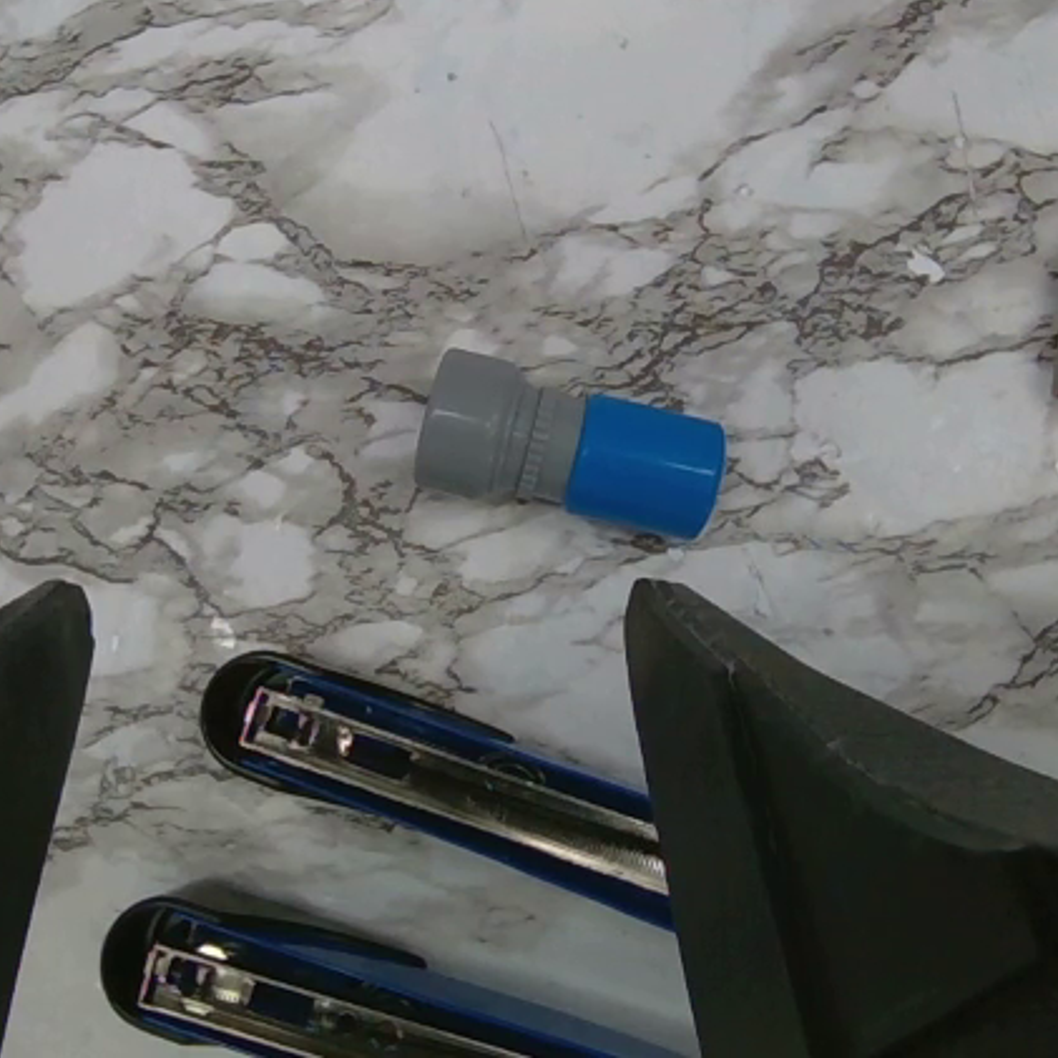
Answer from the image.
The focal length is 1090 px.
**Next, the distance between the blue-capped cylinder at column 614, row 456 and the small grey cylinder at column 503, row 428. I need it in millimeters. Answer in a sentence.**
distance from the blue-capped cylinder at column 614, row 456 to the small grey cylinder at column 503, row 428 is roughly 24 millimeters

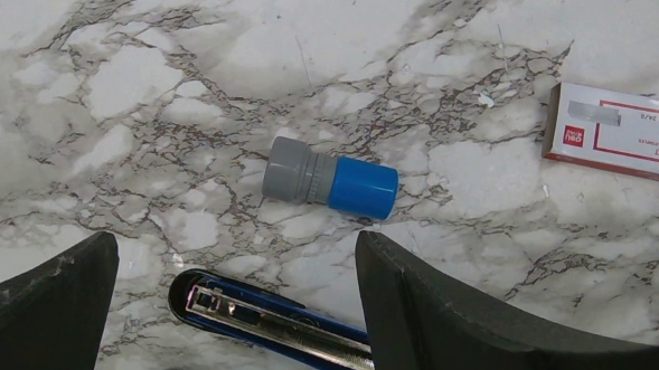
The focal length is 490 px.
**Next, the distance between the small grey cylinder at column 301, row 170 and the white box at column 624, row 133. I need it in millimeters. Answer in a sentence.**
distance from the small grey cylinder at column 301, row 170 to the white box at column 624, row 133 is roughly 165 millimeters

